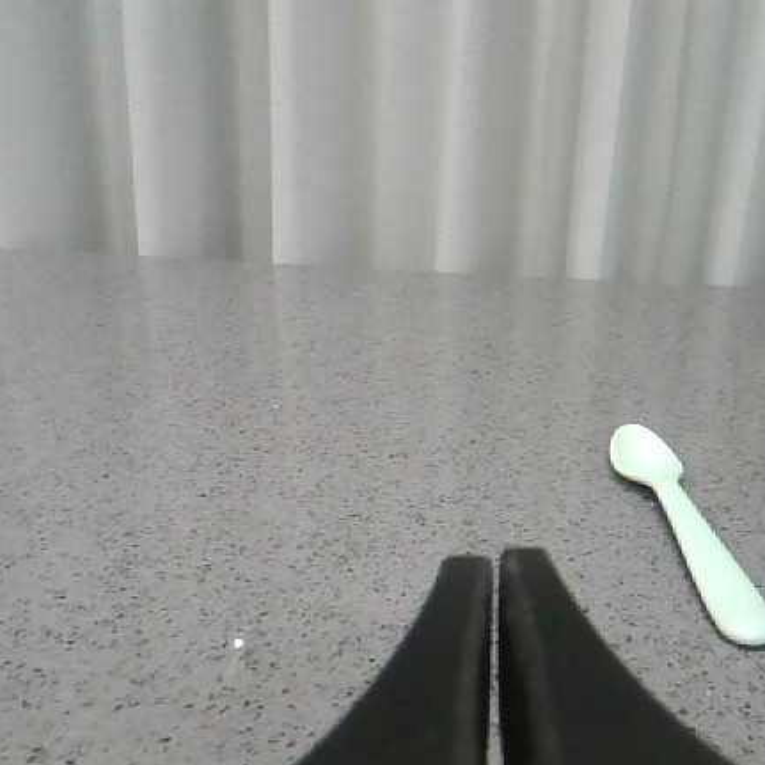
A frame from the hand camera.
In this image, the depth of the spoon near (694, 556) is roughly 341mm.
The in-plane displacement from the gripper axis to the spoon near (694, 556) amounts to 83mm to the right and 115mm down.
